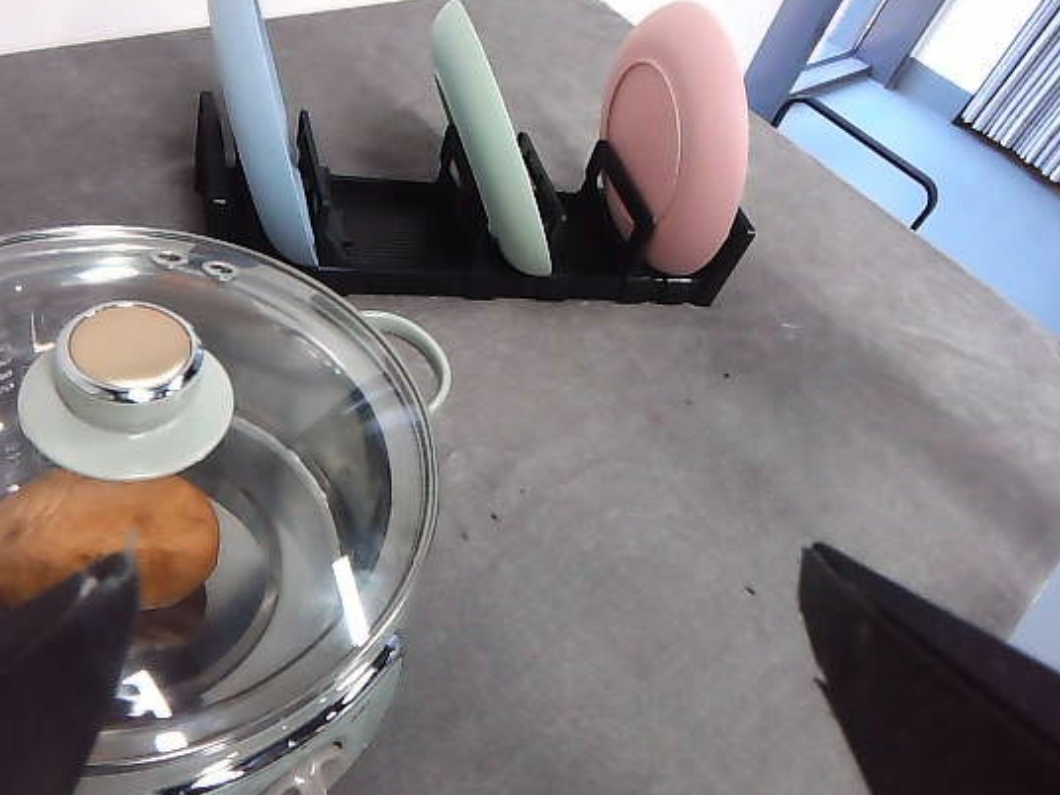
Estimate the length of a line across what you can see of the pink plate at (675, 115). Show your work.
True size ≈ 19.6 cm
Edges: (674, 2), (674, 273)
Size in the image = 273 - 2 = 271 px
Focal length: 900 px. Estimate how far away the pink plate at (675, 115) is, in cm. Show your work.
Distance = focal length × true size / size in the image = 900 × 19.6 / 271 = 65.1 cm
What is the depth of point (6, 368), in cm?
40.2
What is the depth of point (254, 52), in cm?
48.6
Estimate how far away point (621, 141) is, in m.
0.73
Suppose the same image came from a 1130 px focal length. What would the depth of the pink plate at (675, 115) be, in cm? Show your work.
Distance = focal length × true size / size in the image = 1130 × 19.6 / 271 = 81.7 cm
